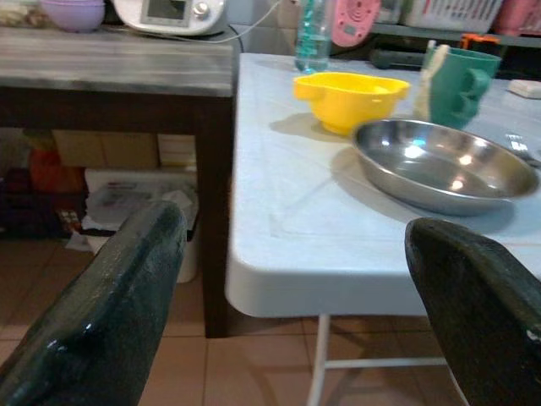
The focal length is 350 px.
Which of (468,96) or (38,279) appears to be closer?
(468,96)

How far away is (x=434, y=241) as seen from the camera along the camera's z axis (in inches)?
3.41

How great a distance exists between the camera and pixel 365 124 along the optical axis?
346 millimetres

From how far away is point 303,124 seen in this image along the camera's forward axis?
422 millimetres

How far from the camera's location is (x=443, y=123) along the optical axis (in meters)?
0.421

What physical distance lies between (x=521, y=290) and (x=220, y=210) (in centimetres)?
68.6

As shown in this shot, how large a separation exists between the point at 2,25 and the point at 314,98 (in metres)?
0.880

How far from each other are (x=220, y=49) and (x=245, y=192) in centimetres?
62.4

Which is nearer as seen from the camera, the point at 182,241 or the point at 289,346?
the point at 182,241

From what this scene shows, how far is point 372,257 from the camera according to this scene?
220 millimetres

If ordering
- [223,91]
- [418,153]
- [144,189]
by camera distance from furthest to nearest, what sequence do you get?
[144,189] > [223,91] > [418,153]

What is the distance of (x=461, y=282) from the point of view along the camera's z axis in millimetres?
75

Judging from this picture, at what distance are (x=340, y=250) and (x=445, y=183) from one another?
153 mm

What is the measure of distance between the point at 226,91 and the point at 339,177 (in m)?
0.320

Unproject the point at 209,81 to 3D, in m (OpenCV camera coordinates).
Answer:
(-0.109, -0.200, 0.569)

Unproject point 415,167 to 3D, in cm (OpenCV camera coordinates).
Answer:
(13.7, -3.3, 33.4)

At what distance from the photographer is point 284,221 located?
24.5cm

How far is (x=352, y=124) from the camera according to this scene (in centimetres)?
38.2

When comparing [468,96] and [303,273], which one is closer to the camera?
[303,273]

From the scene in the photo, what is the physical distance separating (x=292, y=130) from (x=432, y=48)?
21.1cm

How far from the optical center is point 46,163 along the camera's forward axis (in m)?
1.107

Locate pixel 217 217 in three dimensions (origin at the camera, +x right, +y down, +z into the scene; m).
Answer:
(-0.122, 0.034, 0.740)

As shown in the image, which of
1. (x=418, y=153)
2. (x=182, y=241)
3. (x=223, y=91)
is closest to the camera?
(x=182, y=241)
